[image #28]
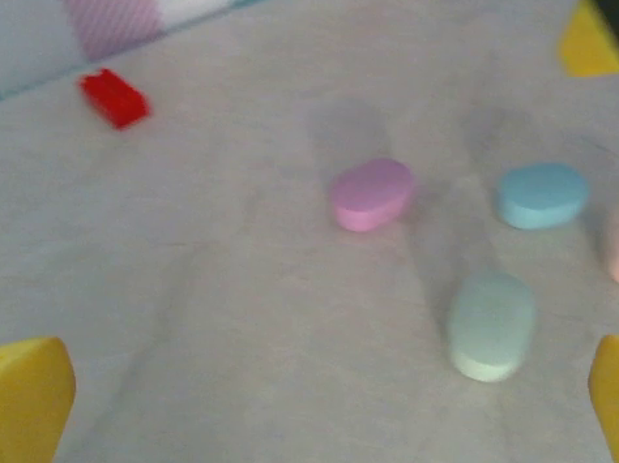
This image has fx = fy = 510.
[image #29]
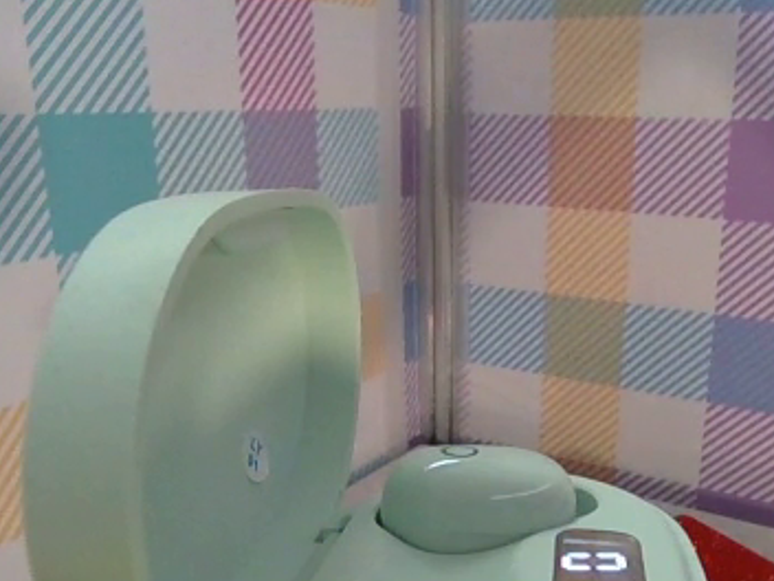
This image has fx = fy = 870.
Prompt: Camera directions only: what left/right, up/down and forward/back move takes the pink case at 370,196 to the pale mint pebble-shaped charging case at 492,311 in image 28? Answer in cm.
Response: 6.2 centimetres right / 6.0 centimetres down / 5.5 centimetres back

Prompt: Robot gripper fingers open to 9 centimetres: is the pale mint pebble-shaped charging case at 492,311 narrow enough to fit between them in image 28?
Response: yes

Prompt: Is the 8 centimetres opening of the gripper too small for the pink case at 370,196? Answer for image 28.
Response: no

